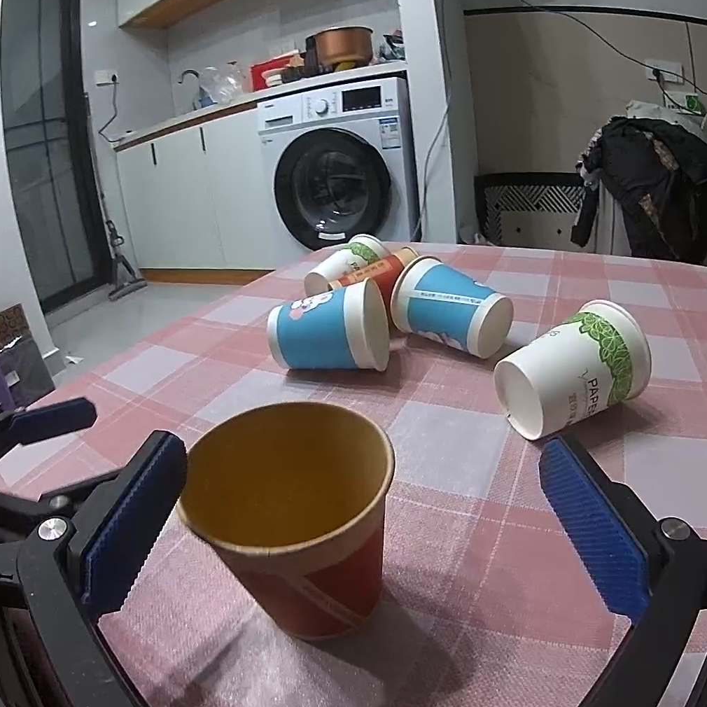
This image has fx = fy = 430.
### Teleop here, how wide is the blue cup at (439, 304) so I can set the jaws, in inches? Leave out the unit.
2.3

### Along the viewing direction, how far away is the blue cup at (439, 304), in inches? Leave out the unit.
13.3

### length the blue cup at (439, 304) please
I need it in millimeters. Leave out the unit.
101

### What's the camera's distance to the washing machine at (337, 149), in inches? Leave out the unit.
58.2

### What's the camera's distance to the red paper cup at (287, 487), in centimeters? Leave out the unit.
16.8

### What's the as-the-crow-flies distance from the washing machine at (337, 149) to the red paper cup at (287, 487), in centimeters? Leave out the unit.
148.3

